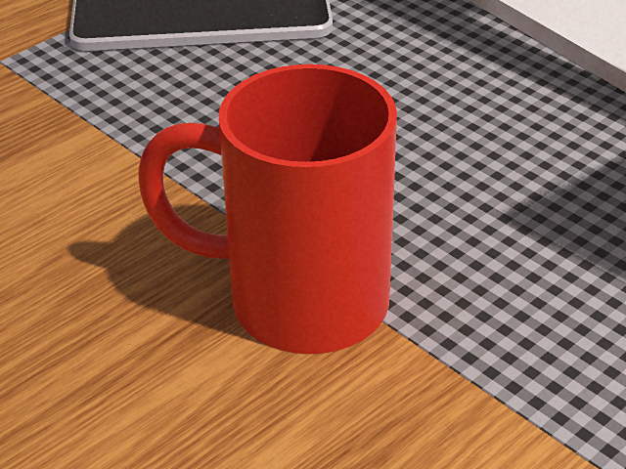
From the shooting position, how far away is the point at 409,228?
0.55m

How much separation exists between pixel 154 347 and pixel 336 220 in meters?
0.10

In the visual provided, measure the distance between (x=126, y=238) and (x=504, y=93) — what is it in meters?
0.21

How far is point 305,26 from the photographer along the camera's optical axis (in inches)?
26.22

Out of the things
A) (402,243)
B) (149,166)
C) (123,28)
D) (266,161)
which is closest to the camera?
(266,161)

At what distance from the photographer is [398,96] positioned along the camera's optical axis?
24.74 inches

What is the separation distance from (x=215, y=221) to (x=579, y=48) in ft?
0.73

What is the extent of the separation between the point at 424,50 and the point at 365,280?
224 mm

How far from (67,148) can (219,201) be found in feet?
0.29

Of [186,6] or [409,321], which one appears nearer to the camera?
[409,321]

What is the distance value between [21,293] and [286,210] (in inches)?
5.58

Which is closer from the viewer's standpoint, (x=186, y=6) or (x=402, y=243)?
(x=402, y=243)

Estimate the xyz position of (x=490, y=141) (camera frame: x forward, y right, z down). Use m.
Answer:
(0.598, 0.087, -0.046)

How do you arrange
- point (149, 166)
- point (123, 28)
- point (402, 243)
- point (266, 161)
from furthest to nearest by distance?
point (123, 28), point (402, 243), point (149, 166), point (266, 161)

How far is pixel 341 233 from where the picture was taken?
45.2 centimetres

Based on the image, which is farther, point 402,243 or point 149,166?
point 402,243

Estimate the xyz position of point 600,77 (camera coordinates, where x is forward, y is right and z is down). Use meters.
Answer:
(0.639, 0.150, -0.082)

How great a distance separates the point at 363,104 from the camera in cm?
47.7

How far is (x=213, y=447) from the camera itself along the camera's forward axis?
0.46m

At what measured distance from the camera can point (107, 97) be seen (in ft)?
2.07

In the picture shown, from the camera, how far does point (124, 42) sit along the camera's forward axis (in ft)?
2.17

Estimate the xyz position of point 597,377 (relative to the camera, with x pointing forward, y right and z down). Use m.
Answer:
(0.479, 0.111, 0.056)

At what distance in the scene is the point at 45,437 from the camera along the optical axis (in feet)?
1.51
